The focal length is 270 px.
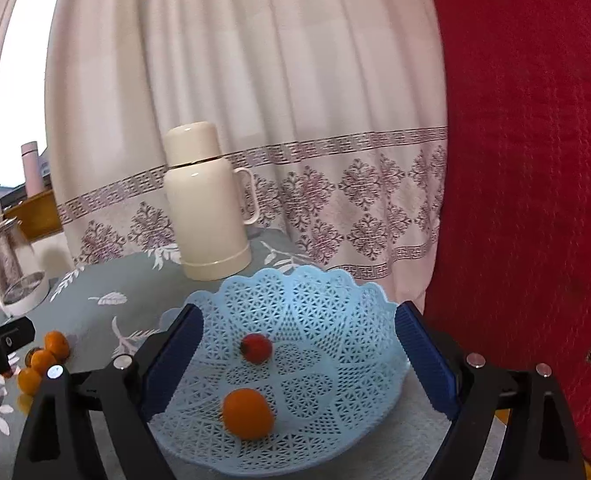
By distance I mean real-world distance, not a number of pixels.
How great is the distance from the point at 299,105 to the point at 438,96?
57.4cm

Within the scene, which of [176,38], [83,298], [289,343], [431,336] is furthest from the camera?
[176,38]

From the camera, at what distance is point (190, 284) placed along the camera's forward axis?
1.321 feet

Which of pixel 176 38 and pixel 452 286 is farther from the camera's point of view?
pixel 452 286

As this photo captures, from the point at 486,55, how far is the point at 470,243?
2.271 ft

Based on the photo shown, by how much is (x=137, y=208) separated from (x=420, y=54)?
1.04 metres

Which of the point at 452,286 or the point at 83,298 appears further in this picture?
the point at 452,286

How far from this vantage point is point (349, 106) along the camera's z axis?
2.195 feet

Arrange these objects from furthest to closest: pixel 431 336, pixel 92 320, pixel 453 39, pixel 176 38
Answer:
pixel 453 39 > pixel 176 38 > pixel 92 320 > pixel 431 336

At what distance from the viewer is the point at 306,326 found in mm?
262

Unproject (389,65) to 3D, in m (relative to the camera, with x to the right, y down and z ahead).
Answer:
(0.297, -0.553, 0.685)

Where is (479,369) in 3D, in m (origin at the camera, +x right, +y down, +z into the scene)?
(0.055, 0.040, 0.061)

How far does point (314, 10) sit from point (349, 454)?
3.010 feet

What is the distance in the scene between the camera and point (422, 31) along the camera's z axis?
0.71m

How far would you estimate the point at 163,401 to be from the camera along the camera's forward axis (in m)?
0.07

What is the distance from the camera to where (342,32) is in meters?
0.59

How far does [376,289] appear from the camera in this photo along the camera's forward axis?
220mm

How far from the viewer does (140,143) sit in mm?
526

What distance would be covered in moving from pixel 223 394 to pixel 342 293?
0.475ft

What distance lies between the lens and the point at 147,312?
32.8 centimetres

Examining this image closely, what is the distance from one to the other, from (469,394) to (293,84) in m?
0.74

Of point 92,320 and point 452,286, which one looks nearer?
point 92,320

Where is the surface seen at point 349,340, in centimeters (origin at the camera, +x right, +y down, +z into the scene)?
(4.7, 9.0, 22.5)
